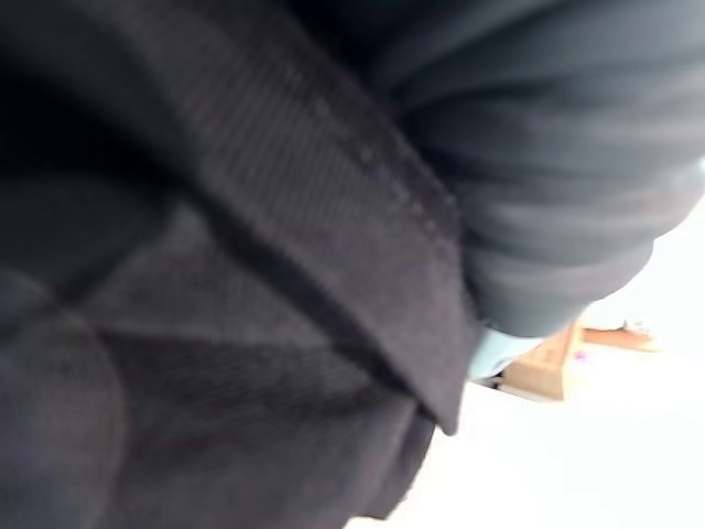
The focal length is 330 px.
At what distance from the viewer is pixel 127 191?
0.182ft

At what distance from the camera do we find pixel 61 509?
1.92 inches

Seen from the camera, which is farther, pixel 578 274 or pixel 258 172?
pixel 578 274

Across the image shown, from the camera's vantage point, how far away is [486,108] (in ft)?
0.150

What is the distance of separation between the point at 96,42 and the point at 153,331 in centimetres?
4.2

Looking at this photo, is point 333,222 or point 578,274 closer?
point 333,222

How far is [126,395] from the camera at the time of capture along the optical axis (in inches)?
1.65

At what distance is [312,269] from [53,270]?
0.135ft

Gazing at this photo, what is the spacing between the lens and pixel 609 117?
0.044 meters

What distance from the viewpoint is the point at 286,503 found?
4.2 cm

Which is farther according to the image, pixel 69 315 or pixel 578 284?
pixel 578 284

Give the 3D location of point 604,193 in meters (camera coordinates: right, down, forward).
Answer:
(0.041, -0.014, 0.056)

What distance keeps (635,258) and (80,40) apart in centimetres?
10.9

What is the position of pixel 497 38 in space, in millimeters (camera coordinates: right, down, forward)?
(17, -29, 41)

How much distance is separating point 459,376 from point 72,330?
67mm

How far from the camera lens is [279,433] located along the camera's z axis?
0.044 metres

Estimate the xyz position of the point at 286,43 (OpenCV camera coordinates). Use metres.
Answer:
(-0.012, -0.038, 0.054)

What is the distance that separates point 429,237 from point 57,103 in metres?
0.063

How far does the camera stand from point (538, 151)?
0.047 metres

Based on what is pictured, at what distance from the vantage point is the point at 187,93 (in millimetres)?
52

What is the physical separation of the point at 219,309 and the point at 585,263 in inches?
2.58
